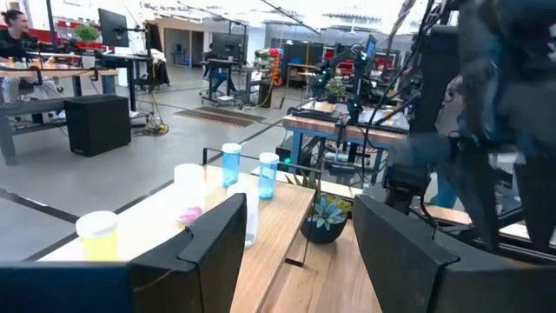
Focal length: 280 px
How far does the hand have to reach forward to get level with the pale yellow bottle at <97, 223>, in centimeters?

8.6

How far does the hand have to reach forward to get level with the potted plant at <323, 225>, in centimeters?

34.3

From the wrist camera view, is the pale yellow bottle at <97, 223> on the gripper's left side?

Yes

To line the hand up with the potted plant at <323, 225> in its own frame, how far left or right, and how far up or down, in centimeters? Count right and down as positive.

6.8, 23.2

